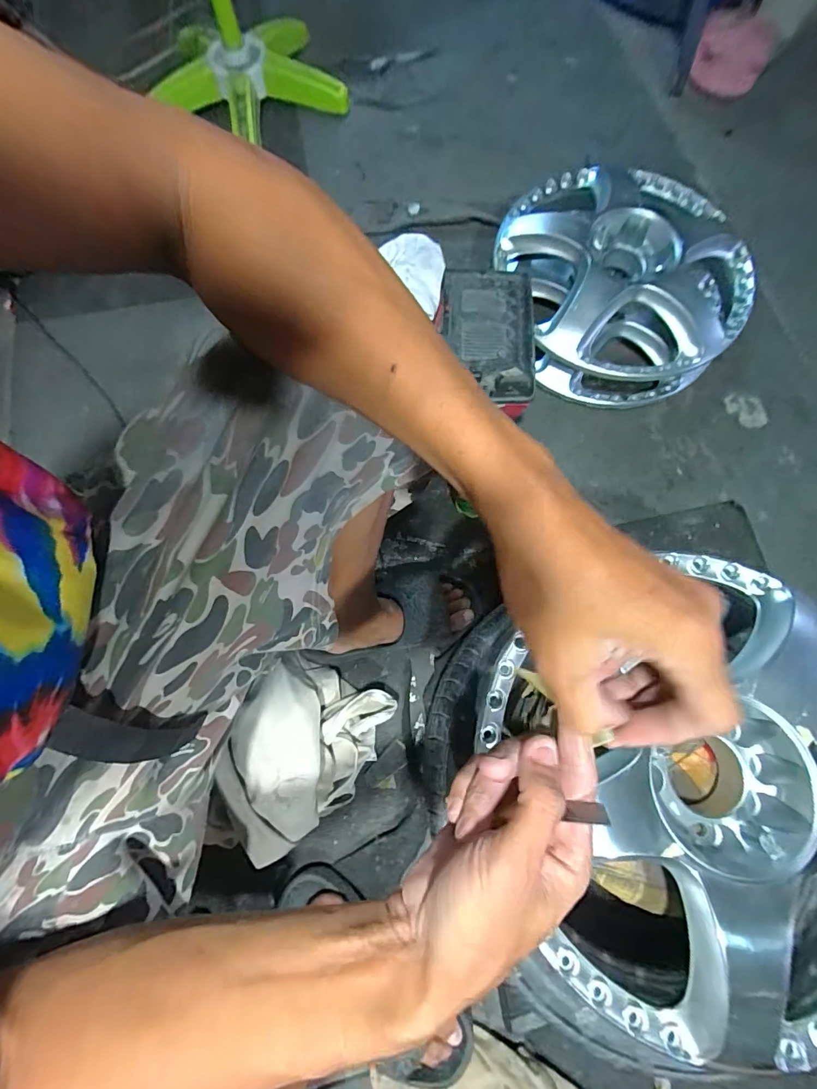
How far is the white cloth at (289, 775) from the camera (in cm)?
57.4
